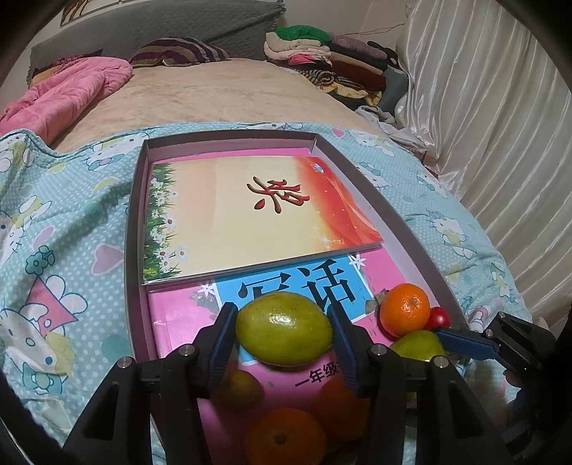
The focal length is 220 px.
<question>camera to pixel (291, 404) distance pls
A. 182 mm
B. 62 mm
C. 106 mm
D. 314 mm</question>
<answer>C.</answer>
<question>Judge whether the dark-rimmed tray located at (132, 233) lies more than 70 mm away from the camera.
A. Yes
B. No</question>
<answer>A.</answer>
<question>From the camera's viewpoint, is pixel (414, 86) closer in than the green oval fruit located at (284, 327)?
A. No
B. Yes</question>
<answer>A.</answer>
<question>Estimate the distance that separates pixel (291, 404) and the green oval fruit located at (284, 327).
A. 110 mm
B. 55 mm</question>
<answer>B.</answer>
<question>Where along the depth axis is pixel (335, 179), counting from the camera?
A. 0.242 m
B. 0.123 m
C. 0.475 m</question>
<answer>A.</answer>
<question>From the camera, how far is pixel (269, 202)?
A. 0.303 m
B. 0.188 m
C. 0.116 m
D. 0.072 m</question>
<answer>B.</answer>
